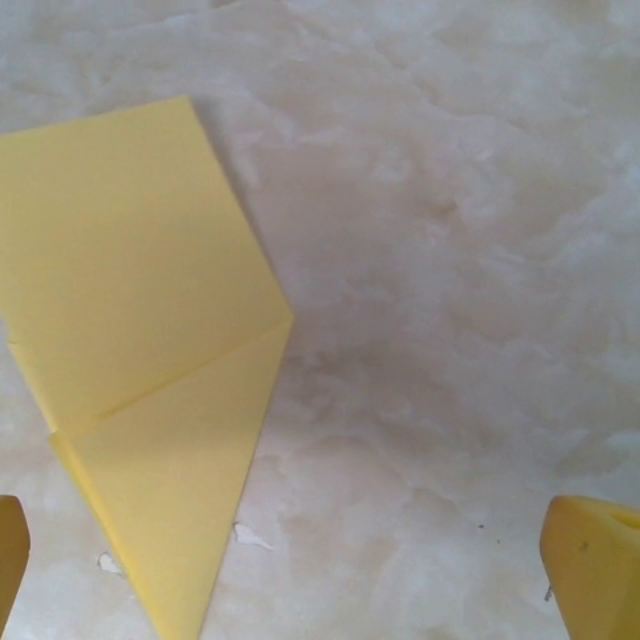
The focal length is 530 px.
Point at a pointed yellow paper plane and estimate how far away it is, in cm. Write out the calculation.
Location: (106, 232)
Edge pixels: (39, 404), (282, 294)
Size in pixels = √((282 − 39)² + (404 − 294)²) = 267 px
Physical size ≈ 9.8 cm
Distance from the camera = focal length × physical size ÷ size in pixels = 530 × 9.8 ÷ 267 = 19.5 cm
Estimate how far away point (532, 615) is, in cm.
19.1
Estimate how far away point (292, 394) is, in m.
0.21
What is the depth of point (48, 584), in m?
0.19
